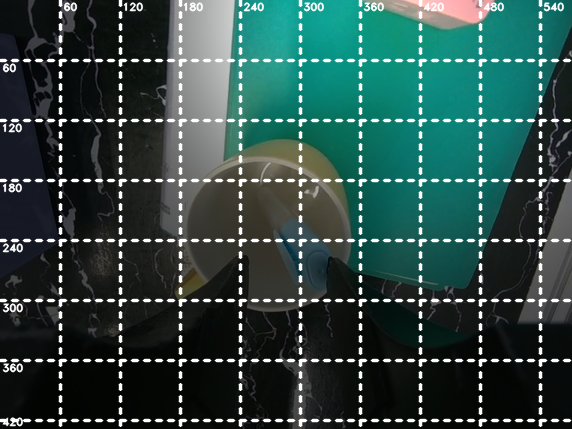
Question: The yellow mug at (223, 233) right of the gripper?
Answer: no

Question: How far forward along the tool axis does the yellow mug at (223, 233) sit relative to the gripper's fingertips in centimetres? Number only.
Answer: 4.4

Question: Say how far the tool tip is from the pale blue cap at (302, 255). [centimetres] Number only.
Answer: 0.9

